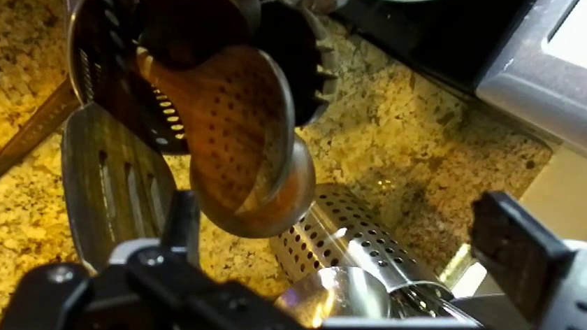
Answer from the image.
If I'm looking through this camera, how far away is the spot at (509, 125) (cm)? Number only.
58.4
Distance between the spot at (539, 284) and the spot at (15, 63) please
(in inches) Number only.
16.3
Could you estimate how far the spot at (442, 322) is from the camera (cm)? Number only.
10.0
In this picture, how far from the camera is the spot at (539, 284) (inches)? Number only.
5.3
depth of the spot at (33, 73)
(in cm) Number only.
41.3
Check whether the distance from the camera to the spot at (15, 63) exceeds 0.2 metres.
yes
